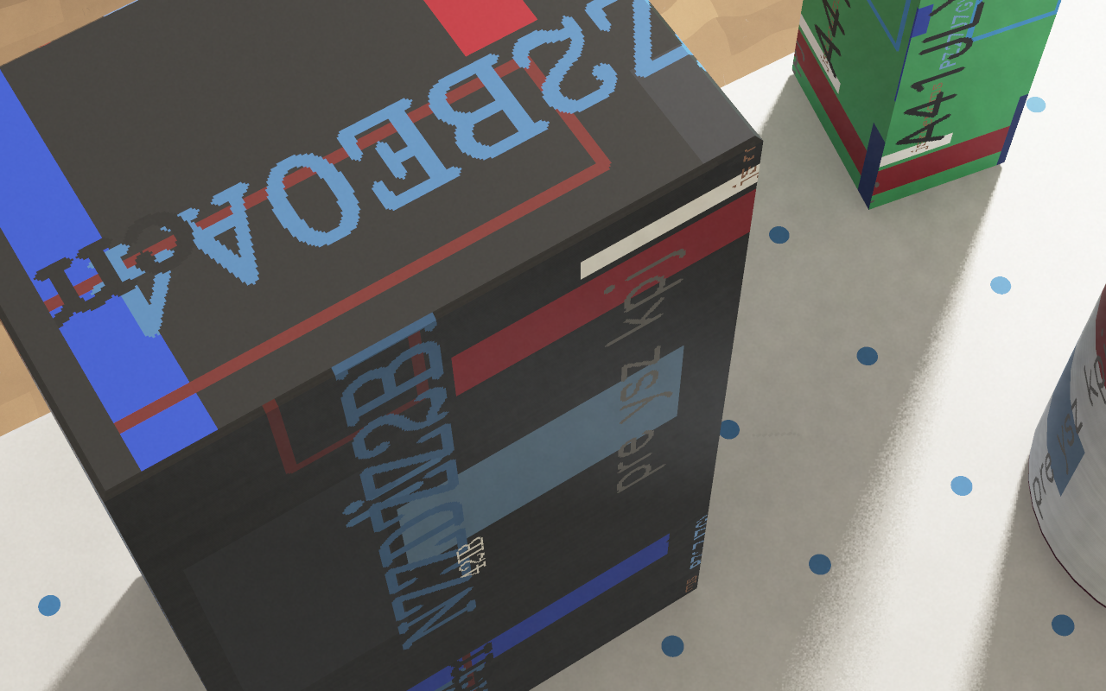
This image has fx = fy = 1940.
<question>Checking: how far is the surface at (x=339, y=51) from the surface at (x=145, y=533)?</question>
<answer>0.067m</answer>
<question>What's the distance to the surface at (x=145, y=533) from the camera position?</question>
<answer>0.236m</answer>
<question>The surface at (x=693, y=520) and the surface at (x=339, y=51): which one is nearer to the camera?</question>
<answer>The surface at (x=339, y=51)</answer>
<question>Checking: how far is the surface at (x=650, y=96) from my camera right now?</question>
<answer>0.249m</answer>
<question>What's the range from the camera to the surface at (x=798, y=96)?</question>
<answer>0.445m</answer>
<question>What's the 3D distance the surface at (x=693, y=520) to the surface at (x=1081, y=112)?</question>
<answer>0.155m</answer>
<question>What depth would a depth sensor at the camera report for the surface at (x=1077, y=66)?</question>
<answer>0.448m</answer>
